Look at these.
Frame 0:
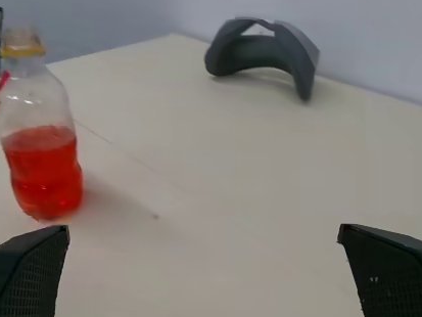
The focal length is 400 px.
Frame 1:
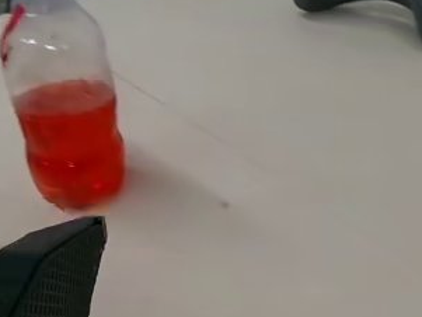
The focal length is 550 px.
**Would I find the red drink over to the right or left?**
left

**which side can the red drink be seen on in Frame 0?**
left

